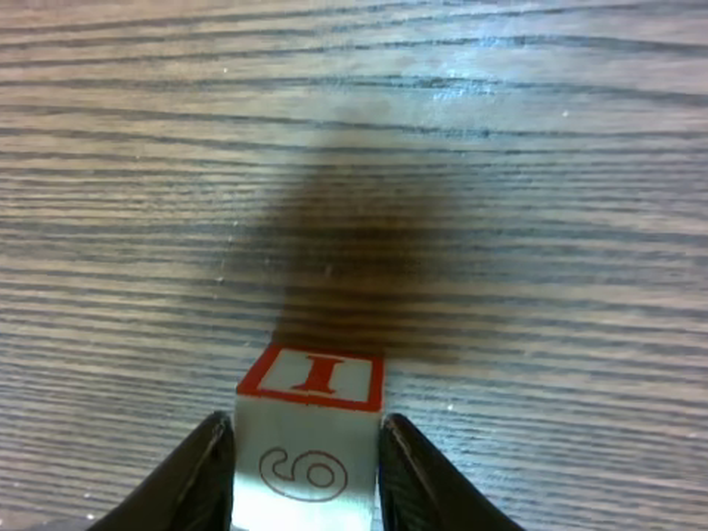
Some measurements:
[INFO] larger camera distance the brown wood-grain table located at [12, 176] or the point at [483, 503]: The brown wood-grain table located at [12, 176].
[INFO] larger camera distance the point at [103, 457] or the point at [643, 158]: The point at [103, 457].
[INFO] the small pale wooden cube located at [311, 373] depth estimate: 10.5 cm.
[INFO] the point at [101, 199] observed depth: 11.9 cm.
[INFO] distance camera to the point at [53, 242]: 12.2 cm.
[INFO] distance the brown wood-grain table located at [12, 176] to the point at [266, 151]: 7.1 cm.
